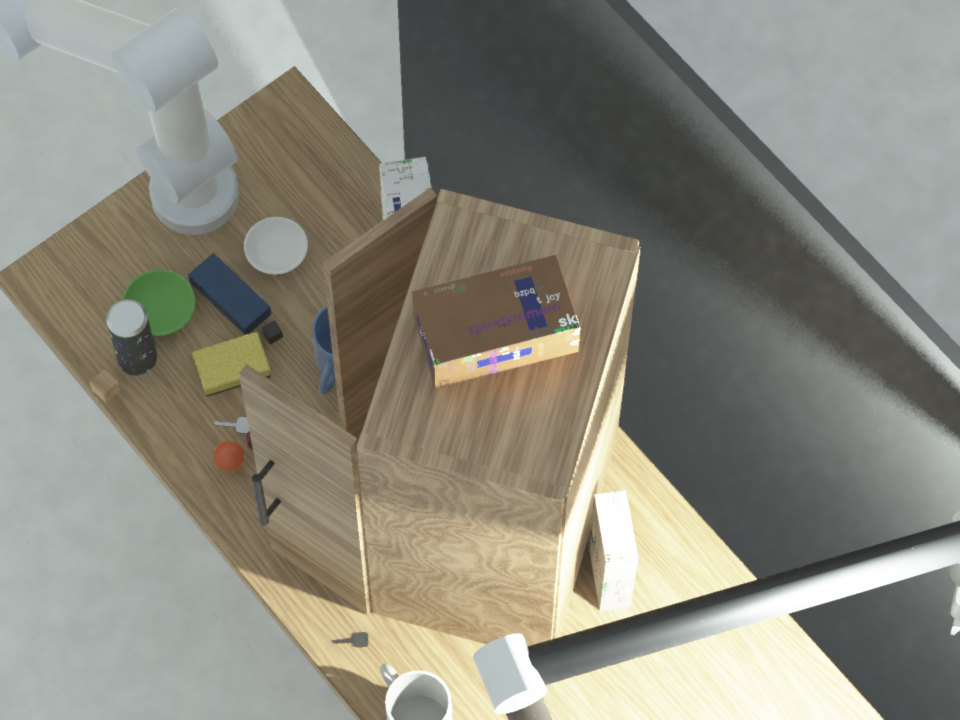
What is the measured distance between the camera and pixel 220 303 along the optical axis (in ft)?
12.645

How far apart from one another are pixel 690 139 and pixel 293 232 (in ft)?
2.117

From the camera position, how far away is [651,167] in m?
3.697

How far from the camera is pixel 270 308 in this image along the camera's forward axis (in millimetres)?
3858

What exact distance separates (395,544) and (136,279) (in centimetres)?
65.1

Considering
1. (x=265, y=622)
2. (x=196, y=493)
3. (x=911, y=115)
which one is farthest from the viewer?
(x=911, y=115)

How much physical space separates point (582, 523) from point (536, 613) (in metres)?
0.126

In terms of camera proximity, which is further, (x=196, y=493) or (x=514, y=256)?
(x=196, y=493)

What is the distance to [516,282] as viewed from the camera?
3.185 metres

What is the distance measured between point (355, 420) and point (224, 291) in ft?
0.982

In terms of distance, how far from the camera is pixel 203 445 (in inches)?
149.65

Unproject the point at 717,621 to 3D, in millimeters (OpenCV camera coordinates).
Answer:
(254, 280, 3094)

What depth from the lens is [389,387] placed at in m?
3.207

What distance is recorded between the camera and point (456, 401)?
3.200m

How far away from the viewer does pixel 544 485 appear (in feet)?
10.369

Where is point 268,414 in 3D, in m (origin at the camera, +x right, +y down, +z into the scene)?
(-0.239, 0.062, 3.269)

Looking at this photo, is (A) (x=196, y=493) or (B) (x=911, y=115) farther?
(B) (x=911, y=115)
